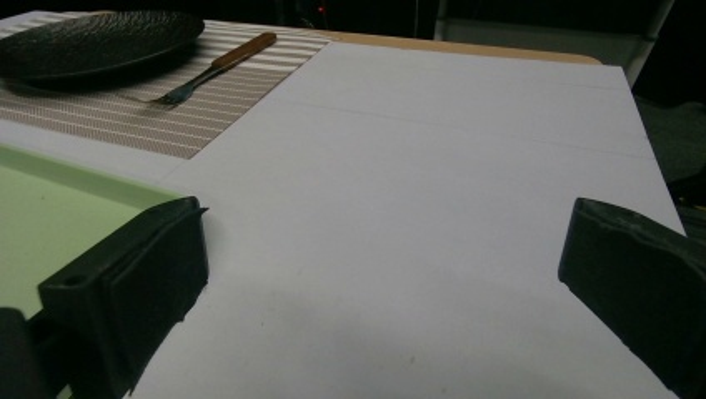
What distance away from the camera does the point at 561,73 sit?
32.4cm

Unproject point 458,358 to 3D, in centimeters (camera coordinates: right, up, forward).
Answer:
(4.0, -6.0, 13.5)

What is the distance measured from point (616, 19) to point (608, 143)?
147.1cm

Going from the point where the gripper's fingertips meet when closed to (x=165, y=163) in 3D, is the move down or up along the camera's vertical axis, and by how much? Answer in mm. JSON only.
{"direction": "up", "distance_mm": 30}

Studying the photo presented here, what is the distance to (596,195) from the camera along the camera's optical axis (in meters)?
0.203

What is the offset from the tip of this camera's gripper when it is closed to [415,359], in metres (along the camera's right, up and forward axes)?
(0.015, -0.054, 0.023)

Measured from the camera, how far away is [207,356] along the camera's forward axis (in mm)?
138

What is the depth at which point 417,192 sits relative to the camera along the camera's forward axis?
8.20 inches

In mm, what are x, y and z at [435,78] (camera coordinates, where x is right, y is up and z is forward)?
(75, 108, 325)

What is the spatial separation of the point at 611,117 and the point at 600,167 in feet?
0.237

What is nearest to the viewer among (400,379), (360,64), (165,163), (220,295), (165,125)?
(400,379)

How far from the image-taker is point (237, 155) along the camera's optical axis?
240mm

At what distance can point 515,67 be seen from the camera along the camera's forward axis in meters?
0.339

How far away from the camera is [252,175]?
0.732 ft

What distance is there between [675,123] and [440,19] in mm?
1174

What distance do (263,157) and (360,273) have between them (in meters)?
0.113

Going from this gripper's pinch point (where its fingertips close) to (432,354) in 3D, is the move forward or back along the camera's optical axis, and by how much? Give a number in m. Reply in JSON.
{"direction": "forward", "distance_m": 0.024}

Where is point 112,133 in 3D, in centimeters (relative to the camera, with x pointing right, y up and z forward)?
(-17.8, 4.9, 26.6)

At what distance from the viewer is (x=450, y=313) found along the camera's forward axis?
150mm

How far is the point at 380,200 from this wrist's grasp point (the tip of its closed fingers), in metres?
0.092

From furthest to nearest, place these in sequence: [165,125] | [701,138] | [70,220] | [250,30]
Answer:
[701,138] > [250,30] > [165,125] > [70,220]

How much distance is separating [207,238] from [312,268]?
5.9cm

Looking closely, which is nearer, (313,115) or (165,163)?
(165,163)

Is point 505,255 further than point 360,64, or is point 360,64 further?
point 360,64

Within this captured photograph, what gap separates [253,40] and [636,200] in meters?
0.372

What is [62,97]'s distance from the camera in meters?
0.316

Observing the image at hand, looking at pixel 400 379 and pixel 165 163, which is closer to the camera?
pixel 400 379
